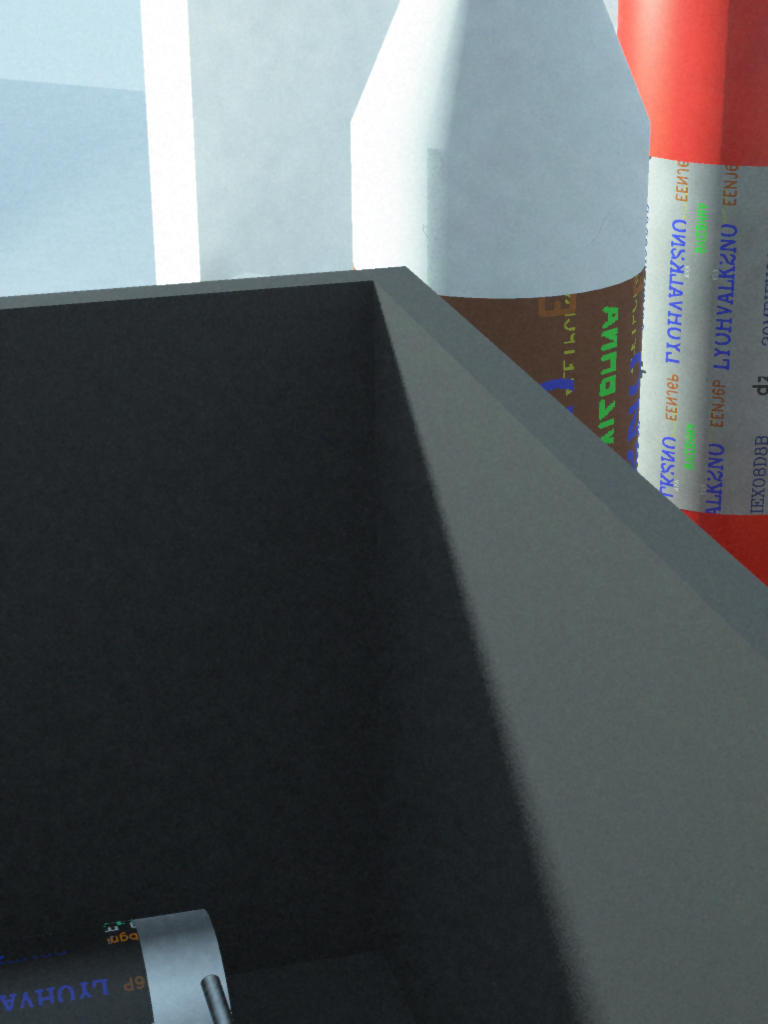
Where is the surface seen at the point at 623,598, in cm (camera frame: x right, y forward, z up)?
(3.5, 27.2, -1.2)

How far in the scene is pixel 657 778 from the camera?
266mm

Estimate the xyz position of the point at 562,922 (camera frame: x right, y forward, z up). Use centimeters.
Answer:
(3.0, 31.6, -6.9)

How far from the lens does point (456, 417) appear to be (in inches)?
13.63

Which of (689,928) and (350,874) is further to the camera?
(350,874)

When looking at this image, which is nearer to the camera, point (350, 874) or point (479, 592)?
point (479, 592)

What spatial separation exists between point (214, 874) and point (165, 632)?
0.209 ft

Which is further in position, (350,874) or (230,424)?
(350,874)

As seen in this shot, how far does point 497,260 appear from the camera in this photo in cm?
45.4

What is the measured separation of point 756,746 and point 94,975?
18.1cm

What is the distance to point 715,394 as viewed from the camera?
1.990 ft

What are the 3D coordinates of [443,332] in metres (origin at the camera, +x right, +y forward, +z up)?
(0.011, 0.359, 0.034)

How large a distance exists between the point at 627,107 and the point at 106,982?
0.787 ft

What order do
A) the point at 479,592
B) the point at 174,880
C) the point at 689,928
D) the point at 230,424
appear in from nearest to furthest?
1. the point at 689,928
2. the point at 479,592
3. the point at 230,424
4. the point at 174,880

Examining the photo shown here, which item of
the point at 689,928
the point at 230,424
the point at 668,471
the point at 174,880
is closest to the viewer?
the point at 689,928

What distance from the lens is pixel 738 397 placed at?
1.985 feet

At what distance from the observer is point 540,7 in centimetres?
44.6

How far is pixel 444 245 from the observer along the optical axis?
45.6 cm

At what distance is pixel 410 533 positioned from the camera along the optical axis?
0.39 meters

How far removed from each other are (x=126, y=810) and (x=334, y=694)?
54 mm

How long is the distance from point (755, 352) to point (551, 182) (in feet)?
0.56

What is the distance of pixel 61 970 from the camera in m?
0.37

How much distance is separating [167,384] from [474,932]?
128 mm
